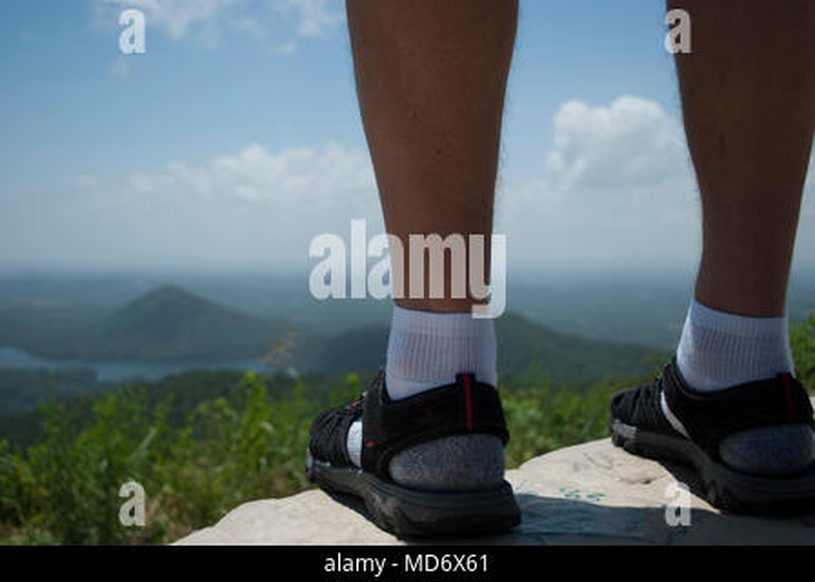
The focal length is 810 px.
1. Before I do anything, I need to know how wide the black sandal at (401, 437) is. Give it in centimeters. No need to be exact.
approx. 11 centimetres
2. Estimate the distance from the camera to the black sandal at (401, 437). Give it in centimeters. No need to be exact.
approx. 62 centimetres
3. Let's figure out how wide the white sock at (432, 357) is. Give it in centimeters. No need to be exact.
approx. 7 centimetres
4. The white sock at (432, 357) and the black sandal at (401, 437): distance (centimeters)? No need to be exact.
approx. 7 centimetres
